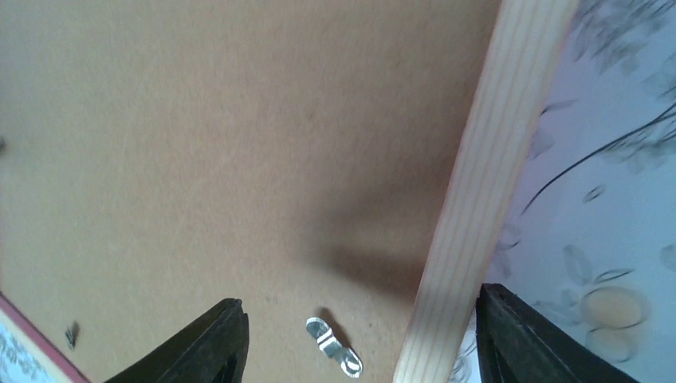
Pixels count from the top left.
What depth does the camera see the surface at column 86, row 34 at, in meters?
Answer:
0.170 m
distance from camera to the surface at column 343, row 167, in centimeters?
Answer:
11.4 cm
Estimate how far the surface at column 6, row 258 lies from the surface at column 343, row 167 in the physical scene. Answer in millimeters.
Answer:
301 mm
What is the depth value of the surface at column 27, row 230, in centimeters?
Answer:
23.6 cm
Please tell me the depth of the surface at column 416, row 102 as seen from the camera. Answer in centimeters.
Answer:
10.0 cm
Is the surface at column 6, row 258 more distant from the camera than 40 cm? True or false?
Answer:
false
